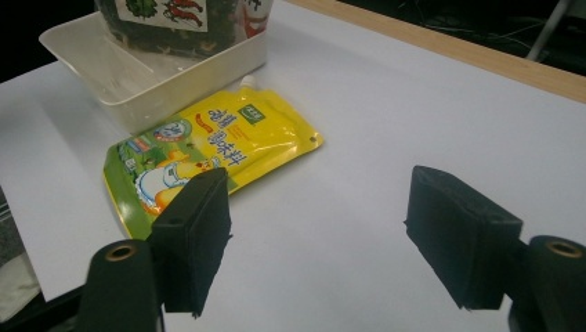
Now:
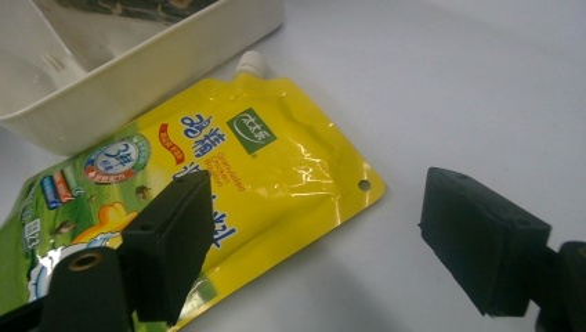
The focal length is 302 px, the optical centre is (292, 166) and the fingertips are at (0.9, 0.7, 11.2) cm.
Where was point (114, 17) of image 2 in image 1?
[162, 55]
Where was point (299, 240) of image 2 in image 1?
[279, 161]
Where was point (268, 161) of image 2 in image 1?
[262, 127]
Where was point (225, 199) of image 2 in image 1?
[240, 144]
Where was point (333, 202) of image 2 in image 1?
[296, 146]
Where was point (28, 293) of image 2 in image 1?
[135, 189]
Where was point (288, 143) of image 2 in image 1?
[272, 119]
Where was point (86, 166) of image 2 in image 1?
[154, 134]
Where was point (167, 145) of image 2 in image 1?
[201, 124]
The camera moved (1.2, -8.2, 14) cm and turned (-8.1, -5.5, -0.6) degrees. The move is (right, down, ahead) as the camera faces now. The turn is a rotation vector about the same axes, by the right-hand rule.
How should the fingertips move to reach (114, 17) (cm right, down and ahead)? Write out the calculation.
Same point in image 1: (162, 55)
Lens distortion: small
Without the rotation = (162, 55) rotated by (8.1, 5.5, 0.6) degrees = (189, 7)
Shift in x = 189 - 114 = 75 px
Pixels from centre = 189 - 292 = -103 px
Depth = (focal length · move right - pixels from centre · move ahead) / shift = (302 · 1.2 - (-103) · 14) / 75 = (362.4 - (-1442)) / 75 = 1804.4 / 75 = 24.1 cm
Right of the camera ≈ -14.5 cm
Down from the camera ≈ -12.1 cm
From the fingertips = (right, down, depth) - fingertips = (-14.5, -12.1, 24.1) - (0.9, 0.7, 11.2) = (-15.4, -12.8, 12.9) cm
Would closing now pinch that exact spot? no
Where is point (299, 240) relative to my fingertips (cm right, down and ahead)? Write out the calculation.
Same point in image 1: (279, 161)
Lens distortion: small
Without the rotation = (279, 161) rotated by (8.1, 5.5, 0.6) degrees = (308, 118)
Shift in y = 118 - 240 = -122 px
Pixels from centre = 118 - 166 = -48 px
Depth = (focal length · move down - pixels from centre · move ahead) / shift = (302 · (-8.2) - (-48) · 14) / (-122) = (-2476.4 - (-672)) / (-122) = -1804.4 / (-122) = 14.8 cm
Right of the camera = (x - centre x) · depth / focal length = (299 - 292) · 14.8 / 302 = 0.3 cm
Down from the camera = (y - centre y) · depth / focal length = (240 - 166) · 14.8 / 302 = 3.6 cm
From the fingertips = (right, down, depth) - fingertips = (0.3, 3.6, 14.8) - (0.9, 0.7, 11.2) = (-0.6, 2.9, 3.6) cm
Would closing now pinch that exact spot? no
